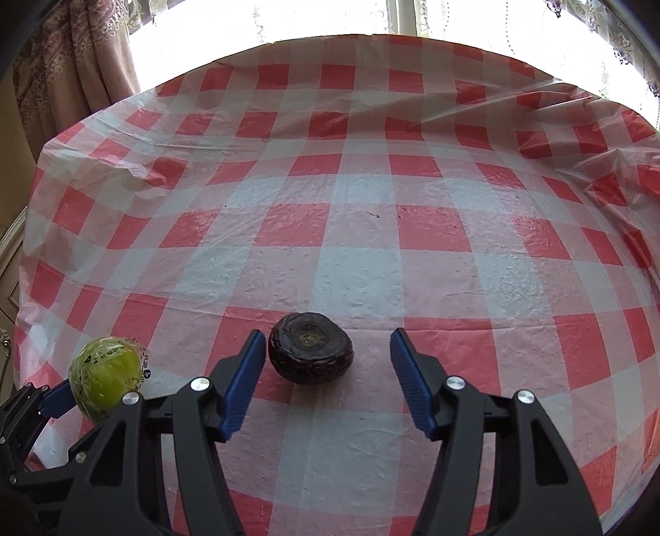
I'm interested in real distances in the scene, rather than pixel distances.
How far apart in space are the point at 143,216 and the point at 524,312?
406 mm

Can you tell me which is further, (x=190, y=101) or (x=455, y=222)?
(x=190, y=101)

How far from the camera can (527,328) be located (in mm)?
123

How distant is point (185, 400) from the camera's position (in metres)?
0.06

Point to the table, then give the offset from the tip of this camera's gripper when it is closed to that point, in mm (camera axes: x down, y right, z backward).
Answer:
[413,264], offset (-41, 56, -38)

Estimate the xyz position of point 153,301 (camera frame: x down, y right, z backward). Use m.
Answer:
(0.025, -0.143, -0.170)

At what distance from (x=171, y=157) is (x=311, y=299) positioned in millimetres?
331

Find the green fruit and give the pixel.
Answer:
(104,373)

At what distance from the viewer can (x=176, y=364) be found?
13.5 centimetres

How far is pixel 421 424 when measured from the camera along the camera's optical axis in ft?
0.23

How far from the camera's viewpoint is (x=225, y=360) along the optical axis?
0.09m

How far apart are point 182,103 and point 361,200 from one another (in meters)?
0.41

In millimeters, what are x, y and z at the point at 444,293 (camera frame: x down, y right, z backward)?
(14, 73, -149)

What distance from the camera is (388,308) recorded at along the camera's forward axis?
0.485 ft

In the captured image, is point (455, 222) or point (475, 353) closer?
point (475, 353)

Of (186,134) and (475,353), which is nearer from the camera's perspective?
(475,353)

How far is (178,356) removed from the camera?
0.454 feet

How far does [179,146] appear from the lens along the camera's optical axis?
313mm

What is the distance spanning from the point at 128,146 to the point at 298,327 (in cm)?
40.1

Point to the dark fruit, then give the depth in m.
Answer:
(310,347), 0.111 m
